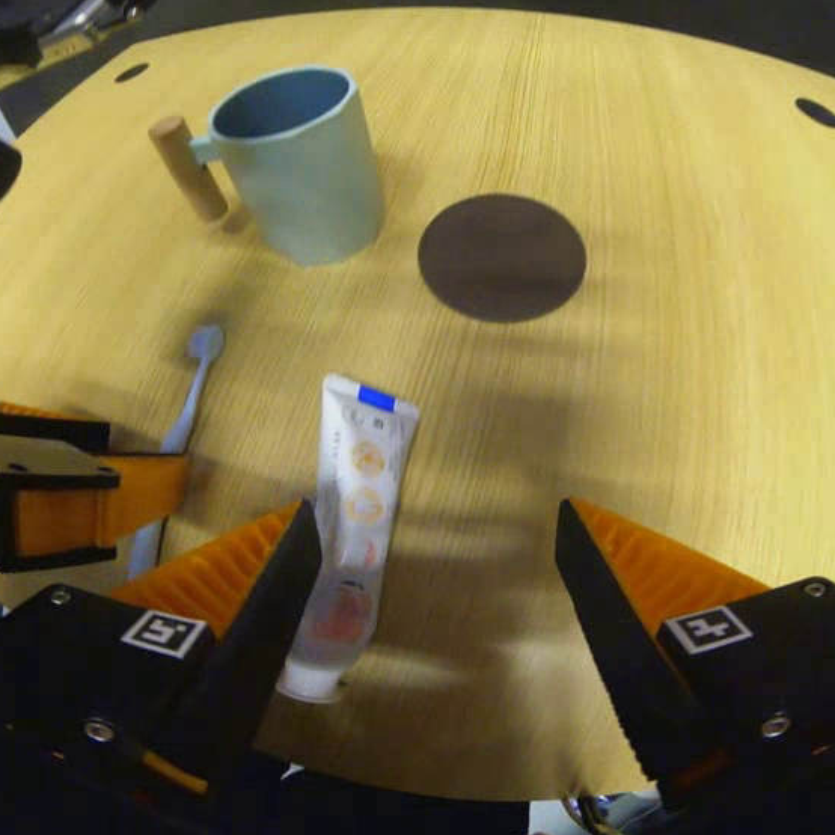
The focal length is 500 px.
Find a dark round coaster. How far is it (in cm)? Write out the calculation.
Position in the image: (502, 249)
Edge pixels: (418, 258), (585, 258)
Apparent span = 585 − 418 = 167 px
Physical span ≈ 9.3 cm
Distance = focal length × physical span / apparent span = 500 × 9.3 / 167 = 27.8 cm
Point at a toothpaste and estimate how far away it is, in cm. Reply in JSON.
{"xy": [347, 593], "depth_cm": 16.9}
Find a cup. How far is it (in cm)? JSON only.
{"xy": [287, 140], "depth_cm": 19.5}
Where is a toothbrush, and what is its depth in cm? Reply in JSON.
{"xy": [207, 339], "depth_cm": 26.5}
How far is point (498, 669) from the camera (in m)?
0.16
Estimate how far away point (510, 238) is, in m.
0.27
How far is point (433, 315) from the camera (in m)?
0.26
